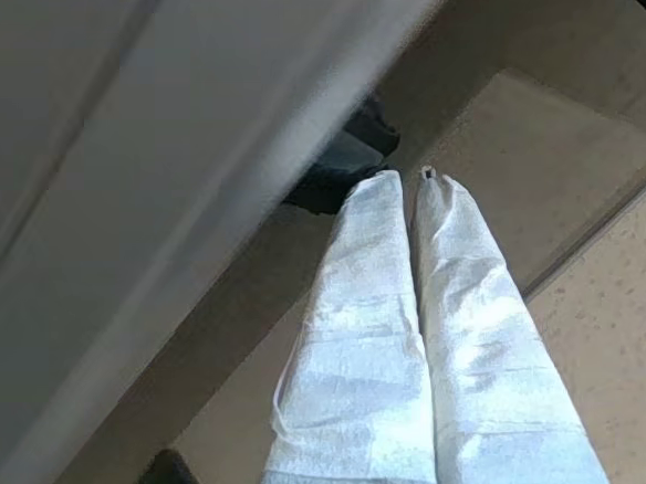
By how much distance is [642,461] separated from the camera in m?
0.330

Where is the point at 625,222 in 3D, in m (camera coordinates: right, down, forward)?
(0.141, -0.009, 0.330)

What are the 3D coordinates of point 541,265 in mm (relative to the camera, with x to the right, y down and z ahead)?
(108, 12, 352)

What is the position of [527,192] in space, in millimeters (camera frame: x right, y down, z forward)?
(101, -25, 352)

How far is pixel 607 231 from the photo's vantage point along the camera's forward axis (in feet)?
1.096

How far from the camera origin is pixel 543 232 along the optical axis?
350mm

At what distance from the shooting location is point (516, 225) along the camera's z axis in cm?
35.6

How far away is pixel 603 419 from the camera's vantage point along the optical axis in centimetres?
33.9

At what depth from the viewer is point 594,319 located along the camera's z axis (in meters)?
0.340

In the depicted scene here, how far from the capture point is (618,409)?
33.5 centimetres

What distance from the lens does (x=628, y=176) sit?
327 millimetres

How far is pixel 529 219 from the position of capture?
0.353 m
